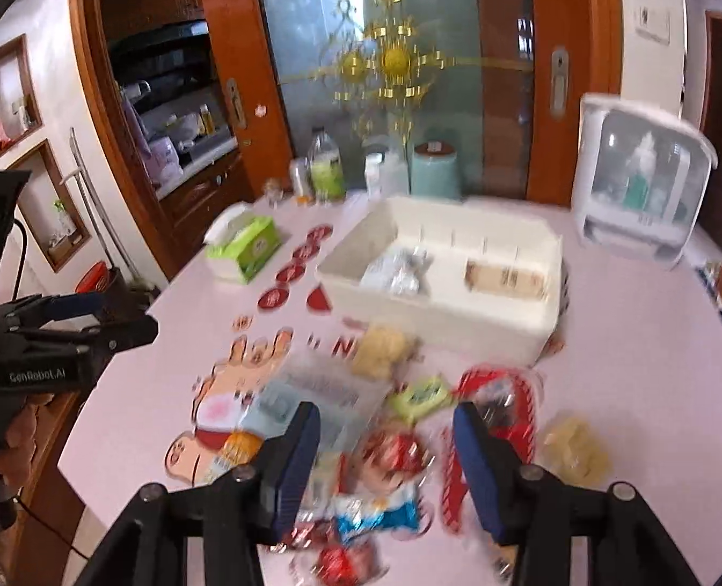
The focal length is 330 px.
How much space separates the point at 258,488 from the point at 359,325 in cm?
40.5

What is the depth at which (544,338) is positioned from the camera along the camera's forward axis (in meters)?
0.314

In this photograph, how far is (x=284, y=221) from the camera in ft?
2.531

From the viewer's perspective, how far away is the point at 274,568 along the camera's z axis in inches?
9.48

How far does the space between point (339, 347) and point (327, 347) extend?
0.017 meters

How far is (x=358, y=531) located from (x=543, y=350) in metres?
0.324

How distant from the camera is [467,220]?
536 mm

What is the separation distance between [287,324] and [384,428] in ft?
0.766

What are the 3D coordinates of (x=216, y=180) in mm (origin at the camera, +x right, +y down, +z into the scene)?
(-801, -633, 1618)

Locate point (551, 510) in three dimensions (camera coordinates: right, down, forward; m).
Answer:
(0.044, 0.050, 0.054)

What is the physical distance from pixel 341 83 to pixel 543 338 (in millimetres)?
712

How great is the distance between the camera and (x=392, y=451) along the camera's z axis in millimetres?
301

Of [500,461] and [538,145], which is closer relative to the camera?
[500,461]

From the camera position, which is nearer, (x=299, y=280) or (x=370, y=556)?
(x=370, y=556)

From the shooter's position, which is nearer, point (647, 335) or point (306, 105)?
point (647, 335)

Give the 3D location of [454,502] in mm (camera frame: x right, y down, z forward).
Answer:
(93, 211, 272)

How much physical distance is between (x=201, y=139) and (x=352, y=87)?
128.3 cm

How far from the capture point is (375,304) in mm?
418

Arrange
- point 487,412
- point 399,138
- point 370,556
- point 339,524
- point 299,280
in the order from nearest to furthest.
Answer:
point 370,556 < point 339,524 < point 487,412 < point 299,280 < point 399,138

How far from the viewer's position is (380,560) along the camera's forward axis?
239 millimetres

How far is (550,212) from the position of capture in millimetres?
647

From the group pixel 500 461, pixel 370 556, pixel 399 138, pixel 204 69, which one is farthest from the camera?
pixel 204 69

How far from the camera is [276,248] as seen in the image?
0.677 metres
